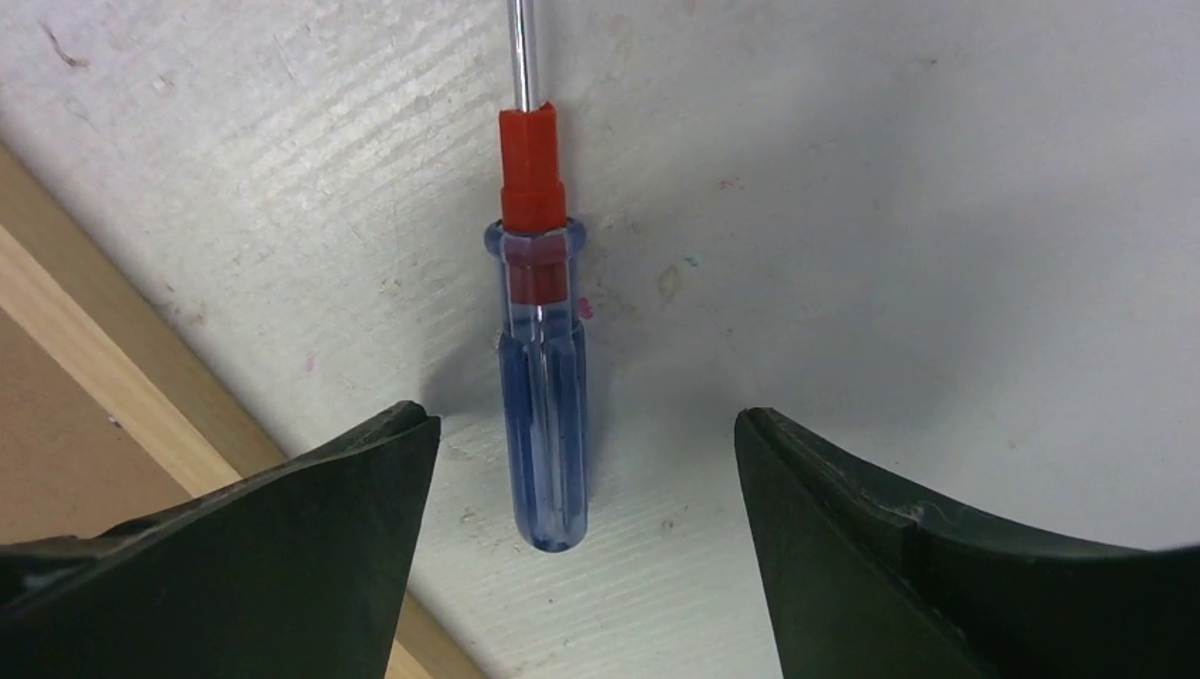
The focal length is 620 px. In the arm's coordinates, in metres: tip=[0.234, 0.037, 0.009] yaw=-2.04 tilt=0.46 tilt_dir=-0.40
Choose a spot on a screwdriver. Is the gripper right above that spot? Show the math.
Screwdriver: pixel (535, 239)
Where the gripper would land: (582, 413)
Error right in the image ≈ -0.009 m
Error up in the image ≈ 0.046 m
Image right, in the arm's axes = (cos(yaw), sin(yaw)) = (cos(-2.04), sin(-2.04)) = (-0.452, -0.892)
Image up, in the arm's axes = (-sin(yaw), cos(yaw)) = (0.892, -0.452)
Move = error right × image right + error up × image up = -0.009 × (-0.452, -0.892) + 0.046 × (0.892, -0.452) = (0.045, -0.013) m
Target = tip + move = (0.234, 0.037) + (0.045, -0.013) = (0.279, 0.024) m
Length of the move = √(0.045² + (-0.013)²) = 0.047 m
Lined up (within 0.02 m)? 0.047 ≥ 0.02, so no
